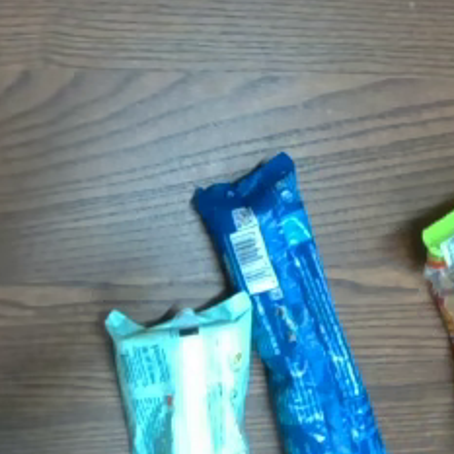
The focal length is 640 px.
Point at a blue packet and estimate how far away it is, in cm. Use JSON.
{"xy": [252, 213], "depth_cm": 35.2}
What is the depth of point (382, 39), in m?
0.40
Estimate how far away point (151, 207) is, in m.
0.37
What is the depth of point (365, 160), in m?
0.40
